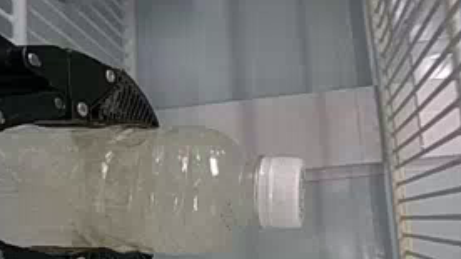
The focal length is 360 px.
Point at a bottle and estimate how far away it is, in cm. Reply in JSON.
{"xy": [199, 189], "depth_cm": 14.2}
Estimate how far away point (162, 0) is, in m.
0.434
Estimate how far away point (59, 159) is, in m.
0.141
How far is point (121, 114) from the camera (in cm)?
15.2
